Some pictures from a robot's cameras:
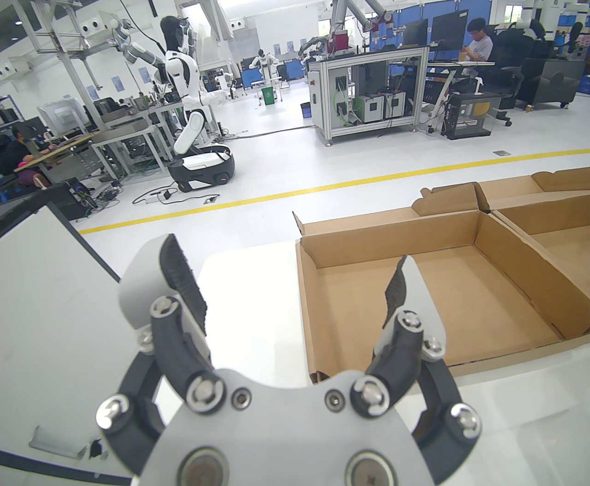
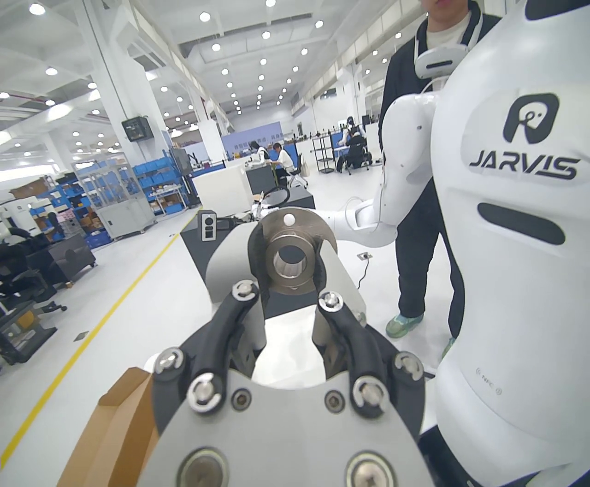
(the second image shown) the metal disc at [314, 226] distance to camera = 0.133 m
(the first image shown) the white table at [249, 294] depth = 0.403 m
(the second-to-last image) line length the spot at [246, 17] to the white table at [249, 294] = 6.903 m
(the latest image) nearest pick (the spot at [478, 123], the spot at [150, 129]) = The spot at [478, 123]
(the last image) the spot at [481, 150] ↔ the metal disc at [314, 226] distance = 0.153 m
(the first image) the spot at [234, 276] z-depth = 0.439 m
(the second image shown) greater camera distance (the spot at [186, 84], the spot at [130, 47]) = The spot at [186, 84]
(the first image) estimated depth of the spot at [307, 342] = 0.240 m
